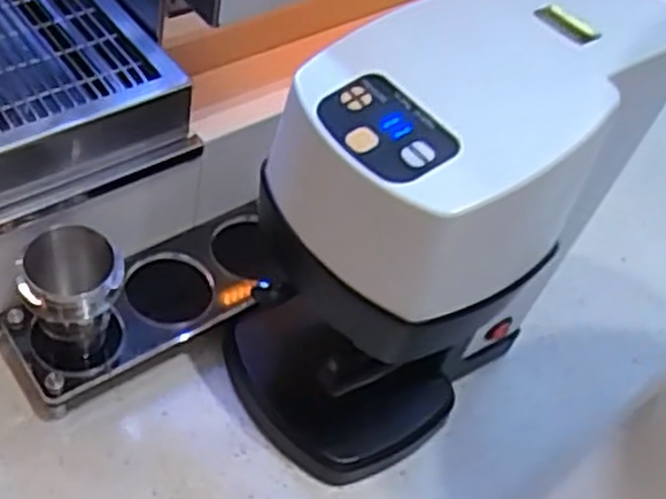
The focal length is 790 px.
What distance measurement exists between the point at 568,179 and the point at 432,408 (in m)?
0.22

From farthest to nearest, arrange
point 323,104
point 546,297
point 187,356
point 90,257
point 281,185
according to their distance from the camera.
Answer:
point 546,297, point 187,356, point 90,257, point 281,185, point 323,104

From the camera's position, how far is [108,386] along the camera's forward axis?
52.3 cm

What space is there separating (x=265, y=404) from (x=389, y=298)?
196 mm

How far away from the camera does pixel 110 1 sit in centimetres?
53.2

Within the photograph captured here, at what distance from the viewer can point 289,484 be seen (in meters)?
0.51

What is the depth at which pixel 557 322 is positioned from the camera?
0.64 metres

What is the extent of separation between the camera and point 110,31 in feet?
1.67

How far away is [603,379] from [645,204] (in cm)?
20.2

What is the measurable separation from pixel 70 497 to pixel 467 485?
0.26 m

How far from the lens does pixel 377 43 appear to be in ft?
1.30

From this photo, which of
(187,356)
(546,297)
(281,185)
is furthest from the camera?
(546,297)

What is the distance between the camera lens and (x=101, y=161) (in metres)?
0.50

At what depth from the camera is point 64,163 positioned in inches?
19.22

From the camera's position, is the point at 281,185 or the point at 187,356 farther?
the point at 187,356

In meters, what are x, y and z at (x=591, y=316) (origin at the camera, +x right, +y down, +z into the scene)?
(0.185, 0.050, 0.655)

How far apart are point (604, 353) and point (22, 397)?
421 mm

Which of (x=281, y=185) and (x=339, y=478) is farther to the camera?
(x=339, y=478)

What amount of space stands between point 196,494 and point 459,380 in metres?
0.20

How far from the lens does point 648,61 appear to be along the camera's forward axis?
40.4cm

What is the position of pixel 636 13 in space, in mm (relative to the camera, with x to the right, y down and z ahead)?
(137, -112, 419)

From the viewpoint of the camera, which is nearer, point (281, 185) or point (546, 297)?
point (281, 185)

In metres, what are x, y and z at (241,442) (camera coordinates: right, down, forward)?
(-0.061, 0.128, 0.522)
